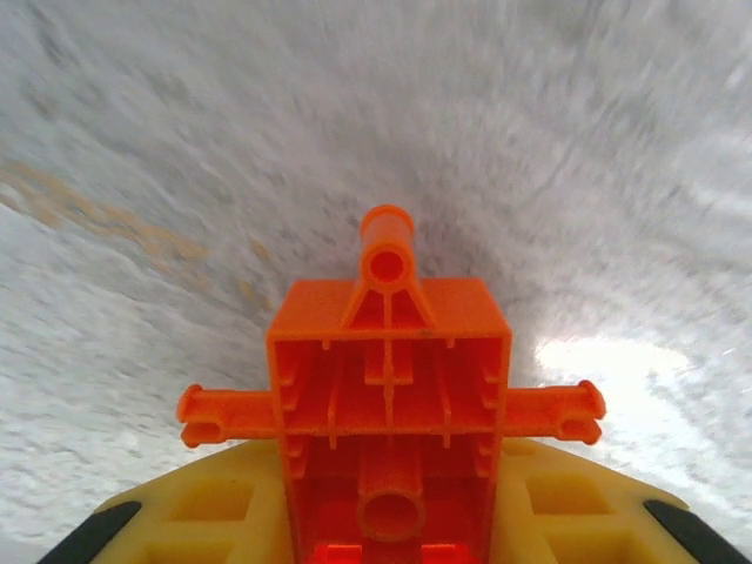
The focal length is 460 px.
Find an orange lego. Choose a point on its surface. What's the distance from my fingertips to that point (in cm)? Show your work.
Where the fingertips would meet: at (388, 456), depth ≈ 9.3 cm
Orange lego: at (390, 410), depth ≈ 6.4 cm
Ahead = object depth - fingertip depth = 6.4 - 9.3 = -2.9 cm
Right of the fingertips ≈ 0.0 cm
Down from the fingertips ≈ -1.7 cm
Distance = √(ahead² + right² + down²) = √((-2.9)² + 0.0² + (-1.7)²) = 3.4 cm
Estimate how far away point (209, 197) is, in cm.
8.7
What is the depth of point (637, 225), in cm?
8.5
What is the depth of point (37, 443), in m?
0.108
